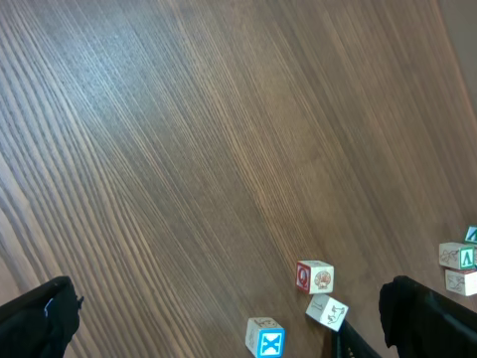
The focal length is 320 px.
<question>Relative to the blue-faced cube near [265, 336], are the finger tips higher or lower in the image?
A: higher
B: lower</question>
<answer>A</answer>
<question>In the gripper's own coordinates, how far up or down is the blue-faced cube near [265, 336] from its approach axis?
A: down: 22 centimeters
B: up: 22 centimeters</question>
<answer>A</answer>
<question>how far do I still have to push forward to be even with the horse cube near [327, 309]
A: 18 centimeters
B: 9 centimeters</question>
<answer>A</answer>
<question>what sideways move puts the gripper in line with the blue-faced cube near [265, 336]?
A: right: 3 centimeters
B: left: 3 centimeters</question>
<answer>A</answer>
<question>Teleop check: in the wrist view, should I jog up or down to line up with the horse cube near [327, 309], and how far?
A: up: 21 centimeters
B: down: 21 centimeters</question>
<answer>B</answer>
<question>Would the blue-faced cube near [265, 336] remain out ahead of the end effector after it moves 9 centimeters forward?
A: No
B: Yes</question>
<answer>B</answer>
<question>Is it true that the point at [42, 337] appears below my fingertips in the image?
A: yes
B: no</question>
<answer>A</answer>
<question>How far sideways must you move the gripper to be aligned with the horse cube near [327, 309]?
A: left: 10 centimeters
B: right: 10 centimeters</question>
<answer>B</answer>
